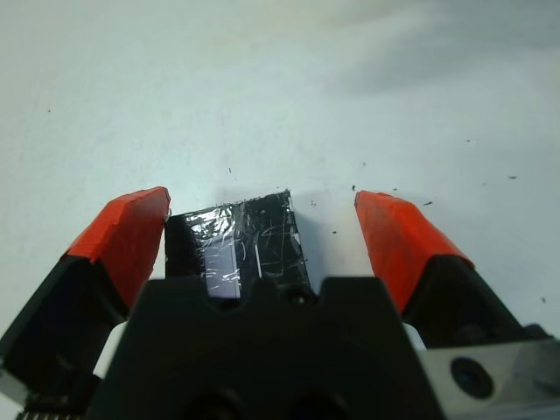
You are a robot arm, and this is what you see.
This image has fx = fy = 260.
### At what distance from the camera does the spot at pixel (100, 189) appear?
16.9 cm.

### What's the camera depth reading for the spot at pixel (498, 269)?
11.3 cm.

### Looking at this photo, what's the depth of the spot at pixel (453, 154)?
13.3 cm.

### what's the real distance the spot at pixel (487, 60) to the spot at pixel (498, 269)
12.0 cm.

